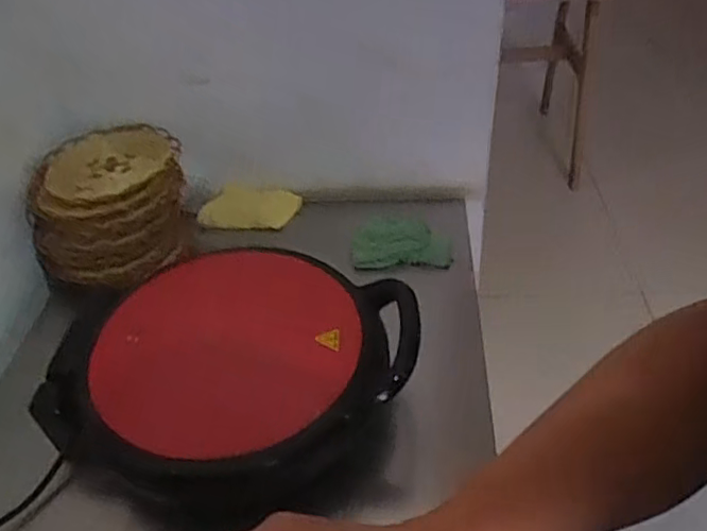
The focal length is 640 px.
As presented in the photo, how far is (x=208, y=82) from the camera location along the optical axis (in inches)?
34.11

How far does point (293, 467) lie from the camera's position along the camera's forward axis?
0.603 meters

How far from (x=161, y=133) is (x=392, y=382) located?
542 millimetres

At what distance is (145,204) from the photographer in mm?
841

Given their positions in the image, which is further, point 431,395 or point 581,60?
point 581,60

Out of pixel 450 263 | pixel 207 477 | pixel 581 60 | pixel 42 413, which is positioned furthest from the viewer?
pixel 581 60

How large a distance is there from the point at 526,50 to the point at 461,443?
1616 millimetres

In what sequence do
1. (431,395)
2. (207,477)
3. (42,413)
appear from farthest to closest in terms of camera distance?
(431,395) > (42,413) > (207,477)

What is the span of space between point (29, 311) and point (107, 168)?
0.771ft

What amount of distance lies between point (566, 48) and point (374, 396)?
187.5 centimetres

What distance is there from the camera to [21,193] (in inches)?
35.20

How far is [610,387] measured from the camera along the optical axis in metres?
0.371

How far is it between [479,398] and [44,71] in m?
0.746

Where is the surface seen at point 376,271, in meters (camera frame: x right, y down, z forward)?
(0.032, 0.008, 0.895)

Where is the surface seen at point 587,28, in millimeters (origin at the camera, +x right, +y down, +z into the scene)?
(737, -747, 1994)

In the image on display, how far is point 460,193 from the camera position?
1.012 m

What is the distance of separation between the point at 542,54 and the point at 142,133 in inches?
65.78

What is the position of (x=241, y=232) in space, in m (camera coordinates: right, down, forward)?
(-0.173, -0.052, 0.991)

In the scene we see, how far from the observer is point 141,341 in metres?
0.690

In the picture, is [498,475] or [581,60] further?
[581,60]

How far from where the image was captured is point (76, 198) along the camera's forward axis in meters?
0.847

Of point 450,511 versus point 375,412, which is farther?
point 375,412

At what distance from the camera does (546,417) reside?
0.368 meters
